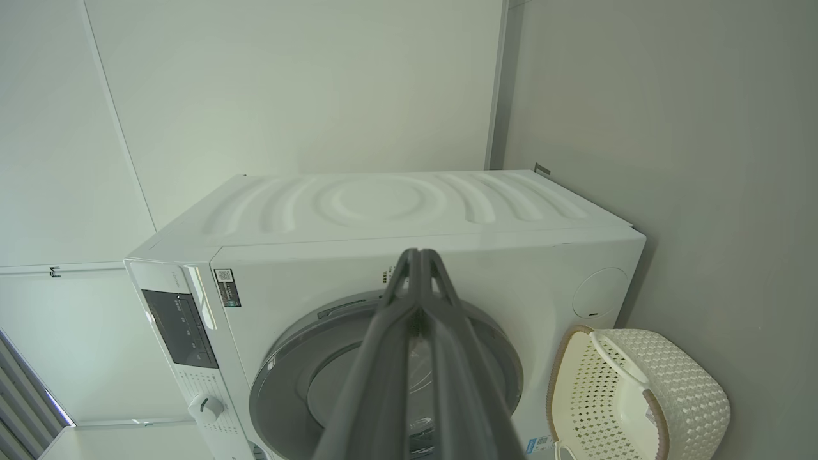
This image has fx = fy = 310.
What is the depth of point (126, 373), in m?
1.074
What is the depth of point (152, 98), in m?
0.801
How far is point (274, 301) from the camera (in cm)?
45.7
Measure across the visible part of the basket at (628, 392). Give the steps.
Real size ≈ 27.1 cm
Edge pixels: (547, 392), (724, 392)
Apparent size = 724 − 547 = 177 px
